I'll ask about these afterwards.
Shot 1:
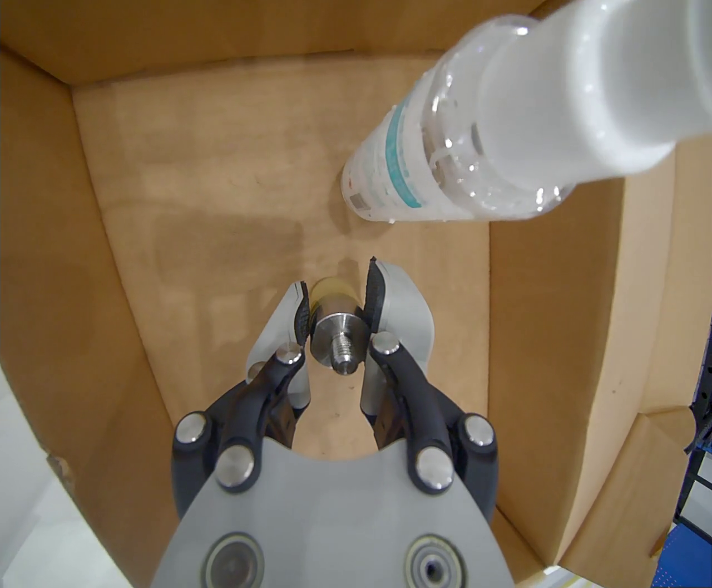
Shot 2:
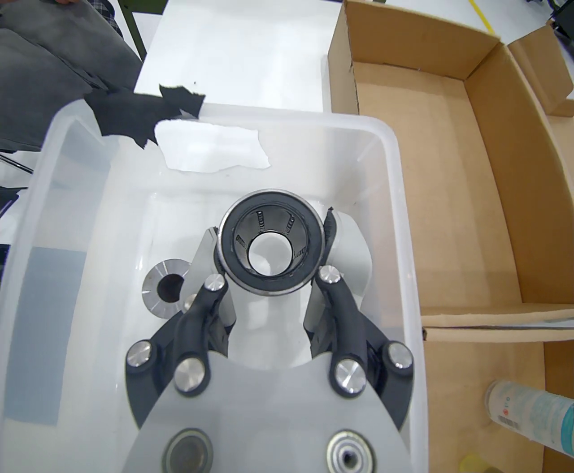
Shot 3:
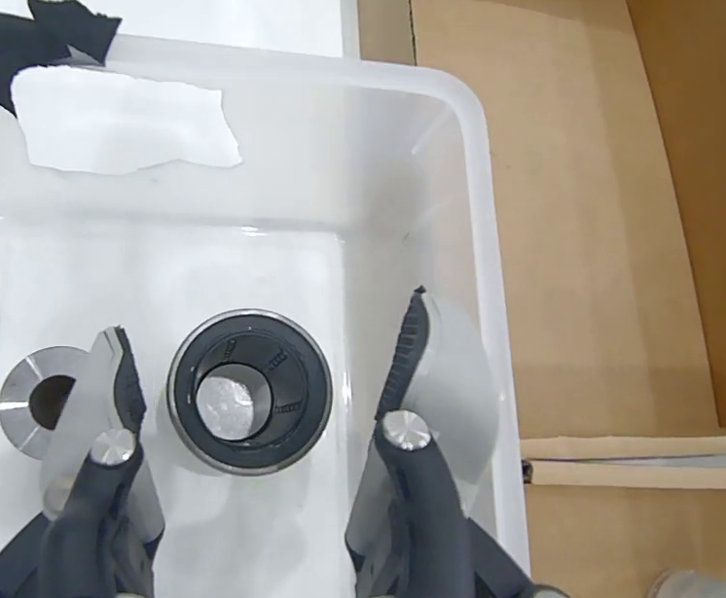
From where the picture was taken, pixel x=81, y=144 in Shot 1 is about 11.1 cm away.
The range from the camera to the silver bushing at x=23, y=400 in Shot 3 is 13.2 cm.
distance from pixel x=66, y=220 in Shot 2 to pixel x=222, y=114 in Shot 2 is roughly 10.9 cm
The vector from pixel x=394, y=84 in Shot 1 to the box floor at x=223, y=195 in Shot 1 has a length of 10.2 cm.
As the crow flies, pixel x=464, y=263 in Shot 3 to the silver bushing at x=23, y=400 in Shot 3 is 14.7 cm.
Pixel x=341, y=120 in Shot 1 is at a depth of 12.9 cm.
